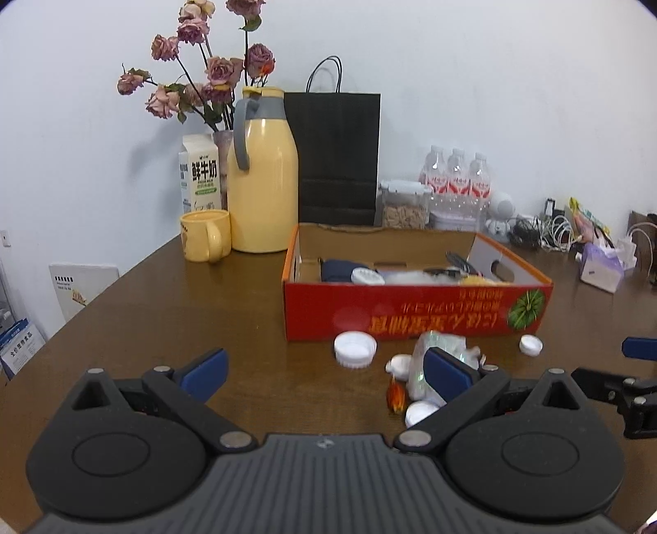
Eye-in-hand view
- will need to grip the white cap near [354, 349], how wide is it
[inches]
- 1.6 inches
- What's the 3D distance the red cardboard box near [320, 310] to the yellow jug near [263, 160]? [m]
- 0.328 metres
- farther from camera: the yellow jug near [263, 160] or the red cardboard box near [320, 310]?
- the yellow jug
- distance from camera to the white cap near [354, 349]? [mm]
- 285 millimetres
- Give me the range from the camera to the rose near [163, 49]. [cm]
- 44.3 centimetres
